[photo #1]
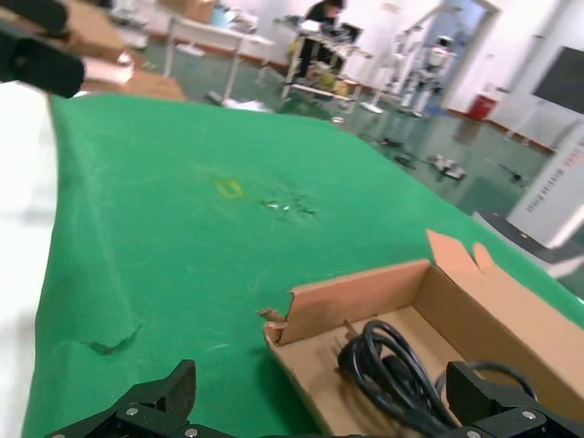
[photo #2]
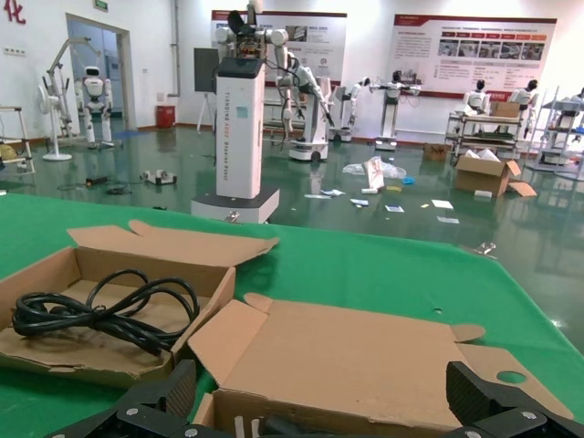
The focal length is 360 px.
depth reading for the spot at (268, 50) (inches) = 111.0
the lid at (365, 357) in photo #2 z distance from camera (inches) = 14.9
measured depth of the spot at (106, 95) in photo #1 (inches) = 22.8
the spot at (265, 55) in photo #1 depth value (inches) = 189.8
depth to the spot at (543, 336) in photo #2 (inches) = 18.6
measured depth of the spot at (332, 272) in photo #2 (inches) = 23.9
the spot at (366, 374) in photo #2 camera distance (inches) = 13.6
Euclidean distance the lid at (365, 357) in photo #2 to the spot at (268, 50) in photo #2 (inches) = 113.2
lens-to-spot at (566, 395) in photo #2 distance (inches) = 14.8
